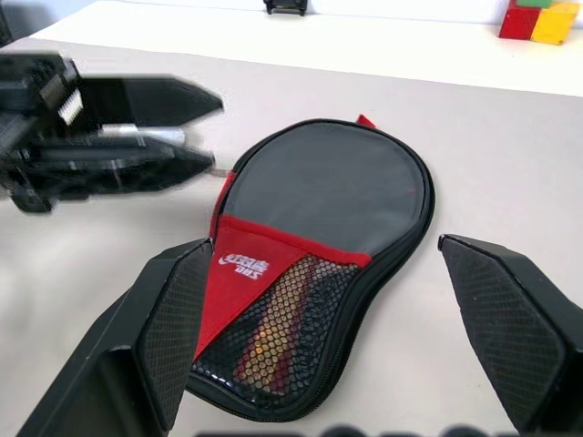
Q: Point to the case, then give the depth in centimeters.
A: (319, 264), 25.7 cm
Q: How much distance separates the camera from the paddle at (274, 350)?
A: 21.7 cm
Q: Tell me the distance from the camera to point (312, 296).
A: 24.1 cm
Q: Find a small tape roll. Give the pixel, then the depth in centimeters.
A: not in frame
Q: In this image, which is closer: point (237, 167) or point (281, 305)?
A: point (281, 305)
